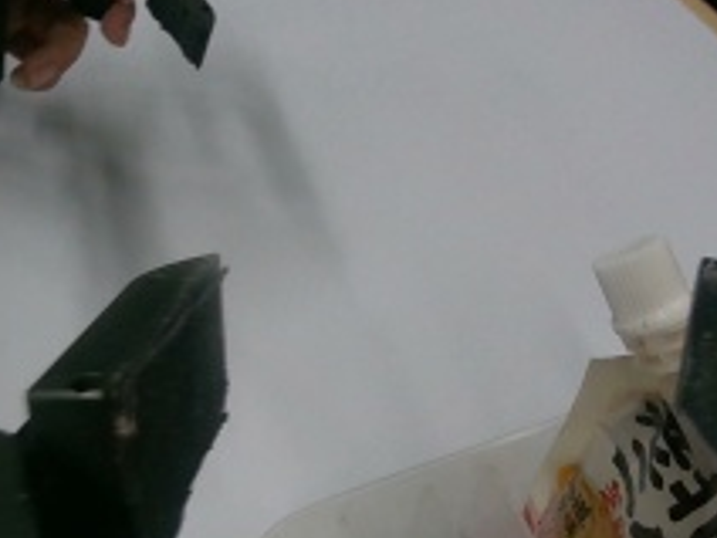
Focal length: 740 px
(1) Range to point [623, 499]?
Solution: 0.193 m.
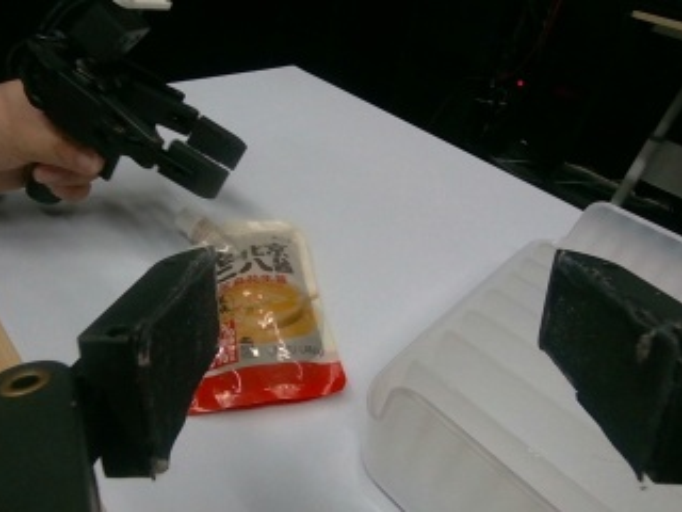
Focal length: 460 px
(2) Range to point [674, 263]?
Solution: 0.302 m.
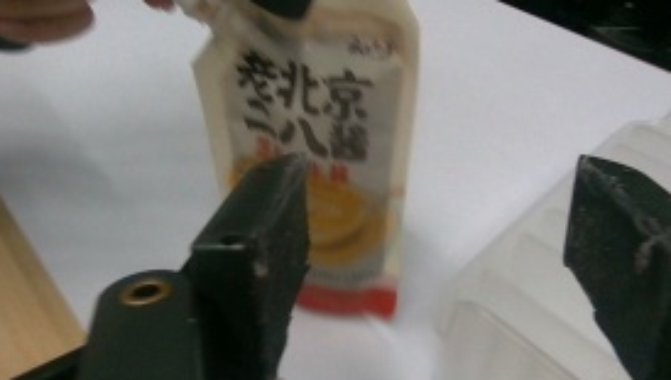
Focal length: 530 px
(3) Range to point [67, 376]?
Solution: 0.066 m.
